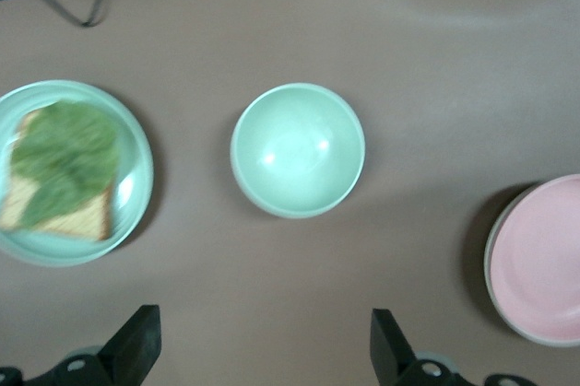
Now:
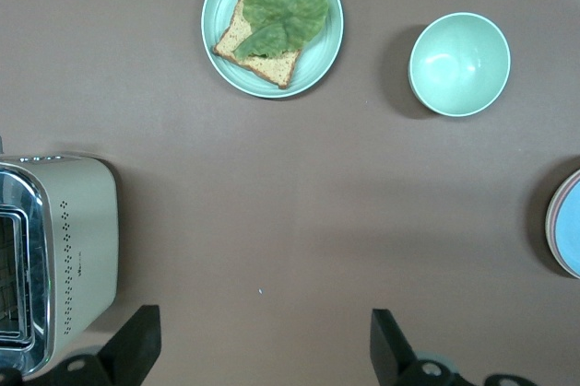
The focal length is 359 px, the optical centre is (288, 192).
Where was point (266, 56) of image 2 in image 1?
[63, 213]
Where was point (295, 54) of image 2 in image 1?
[103, 196]
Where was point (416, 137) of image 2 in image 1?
[293, 239]
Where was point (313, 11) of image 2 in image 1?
[104, 140]
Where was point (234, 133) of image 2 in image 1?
[70, 308]
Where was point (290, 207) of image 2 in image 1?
[171, 374]
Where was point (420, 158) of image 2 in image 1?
[307, 262]
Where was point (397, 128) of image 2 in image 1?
[266, 236]
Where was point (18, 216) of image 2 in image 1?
out of view
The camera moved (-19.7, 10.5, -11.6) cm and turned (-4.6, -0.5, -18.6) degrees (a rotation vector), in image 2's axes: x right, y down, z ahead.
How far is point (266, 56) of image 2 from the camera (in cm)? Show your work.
Same point in image 1: (63, 213)
Lens distortion: small
Corrected for the turn = (63, 213) rotated by (4.6, 0.5, 18.6) degrees = (76, 112)
Disparity in x = 76 - 266 = -190 px
Pixels from centre = 76 - 288 = -212 px
Depth = (focal length · move right - pixels from centre · move ahead) / disparity = (359 · (-19.7) - (-212) · (-11.6)) / (-190) = (-7072.3 - 2459.2) / (-190) = -9531.5 / (-190) = 50.2 cm
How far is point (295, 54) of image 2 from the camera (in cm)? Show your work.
Same point in image 1: (103, 196)
Lens distortion: small
Corrected for the turn = (103, 196) rotated by (4.6, 0.5, 18.6) degrees = (118, 109)
Disparity in x = 118 - 295 = -177 px
Pixels from centre = 118 - 288 = -170 px
Depth = (focal length · move right - pixels from centre · move ahead) / disparity = (359 · (-19.7) - (-170) · (-11.6)) / (-177) = (-7072.3 - 1972) / (-177) = -9044.3 / (-177) = 51.1 cm
